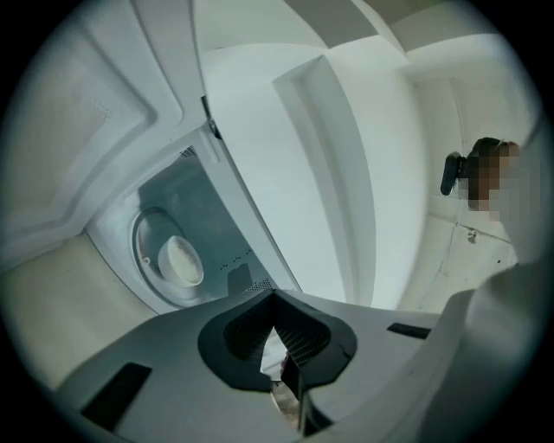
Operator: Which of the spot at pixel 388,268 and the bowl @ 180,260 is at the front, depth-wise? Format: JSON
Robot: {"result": "bowl @ 180,260"}
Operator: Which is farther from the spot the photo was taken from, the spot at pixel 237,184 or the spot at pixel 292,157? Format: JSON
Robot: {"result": "spot at pixel 292,157"}
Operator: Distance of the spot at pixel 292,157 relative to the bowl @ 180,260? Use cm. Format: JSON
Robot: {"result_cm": 46.7}
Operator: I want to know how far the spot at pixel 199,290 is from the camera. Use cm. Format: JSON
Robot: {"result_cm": 26.6}
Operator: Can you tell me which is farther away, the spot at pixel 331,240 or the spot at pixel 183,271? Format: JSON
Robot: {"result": "spot at pixel 331,240"}
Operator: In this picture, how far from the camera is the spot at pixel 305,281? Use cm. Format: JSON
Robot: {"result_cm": 66.5}
